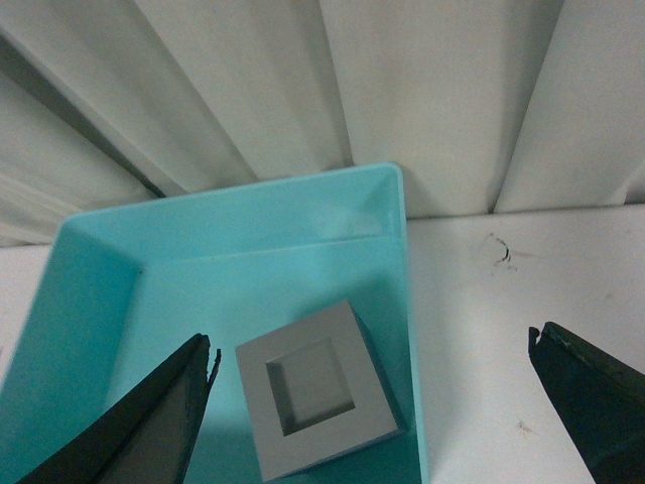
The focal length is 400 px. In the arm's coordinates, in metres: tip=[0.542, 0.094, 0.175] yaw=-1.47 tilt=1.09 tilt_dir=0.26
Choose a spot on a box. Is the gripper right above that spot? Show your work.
Box: pixel (316, 400)
Going straight down, the gripper lands at: (411, 421)
Offset right in the image ≈ -0.064 m
Offset up in the image ≈ 0.017 m
Image right, in the arm's axes = (cos(yaw), sin(yaw)) = (cos(-1.47), sin(-1.47)) = (0.101, -0.995)
Image up, in the arm's axes = (-sin(yaw), cos(yaw)) = (0.995, 0.101)
Move = offset right * image right + offset up * image up = -0.064 * (0.101, -0.995) + 0.017 * (0.995, 0.101) = (0.010, 0.065) m
Goal = tip + move = (0.542, 0.094) + (0.010, 0.065) = (0.552, 0.159) m
Distance to move = sqrt(0.010^2 + 0.065^2) = 0.066 m
Lined up (within 0.02 m)? 0.066 >= 0.02, so no
